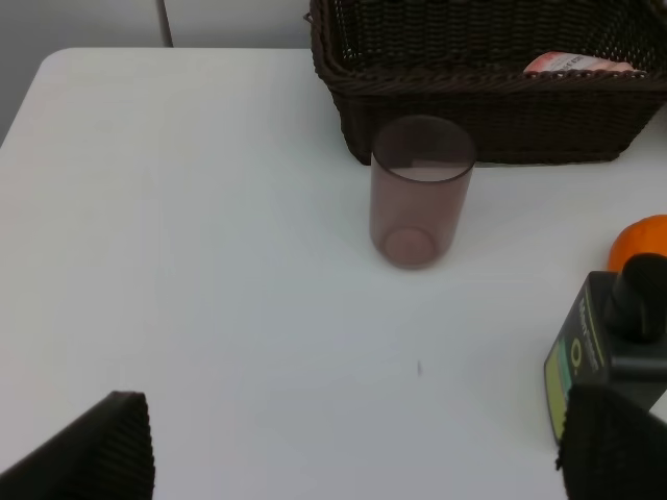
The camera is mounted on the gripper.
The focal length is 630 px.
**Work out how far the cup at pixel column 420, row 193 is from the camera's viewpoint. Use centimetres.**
40.0 cm

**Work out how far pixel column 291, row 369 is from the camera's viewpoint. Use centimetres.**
41.6 cm

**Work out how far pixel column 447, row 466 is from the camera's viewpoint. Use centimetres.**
37.7 cm

